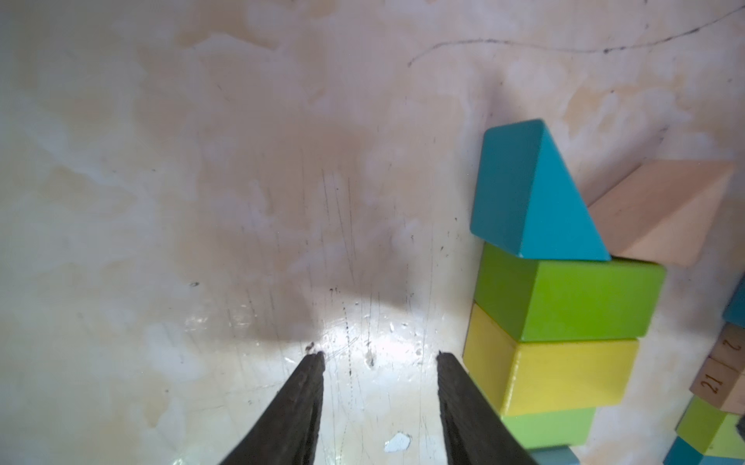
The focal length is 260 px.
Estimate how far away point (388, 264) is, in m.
0.11
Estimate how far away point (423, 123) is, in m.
0.10
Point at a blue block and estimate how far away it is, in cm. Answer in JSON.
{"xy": [531, 217], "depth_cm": 8.4}
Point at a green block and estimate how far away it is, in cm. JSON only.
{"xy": [547, 299], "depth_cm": 9.1}
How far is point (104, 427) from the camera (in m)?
0.10
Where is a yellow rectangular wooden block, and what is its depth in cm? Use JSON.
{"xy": [531, 376], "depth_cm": 9.7}
